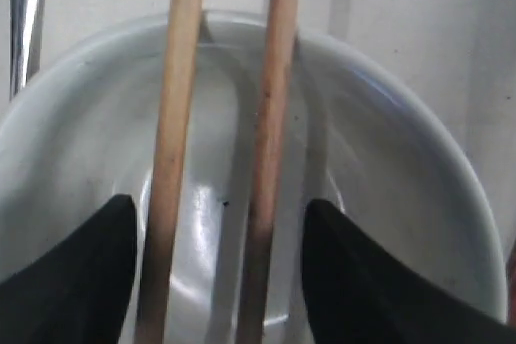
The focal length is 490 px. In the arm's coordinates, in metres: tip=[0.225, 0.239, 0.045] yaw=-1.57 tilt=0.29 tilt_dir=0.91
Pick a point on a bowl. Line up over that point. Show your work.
Bowl: at (366, 148)
Where the gripper would land: (242, 185)
Gap right in the image: about 0.037 m
Gap up in the image: about 0.020 m
Image right, in the arm's axes = (cos(yaw), sin(yaw)) = (cos(-1.57), sin(-1.57)) = (0.001, -1.000)
Image up, in the arm's axes = (-sin(yaw), cos(yaw)) = (1.000, 0.001)
Move = gap right * image right + gap up * image up = 0.037 * (0.001, -1.000) + 0.020 * (1.000, 0.001) = (0.020, -0.037) m
New position = tip + move = (0.225, 0.239) + (0.020, -0.037) = (0.245, 0.202) m
Distance to move = sqrt(0.020^2 + (-0.037)^2) = 0.042 m
Lined up already (within 0.02 m)? 0.042 >= 0.02, so no
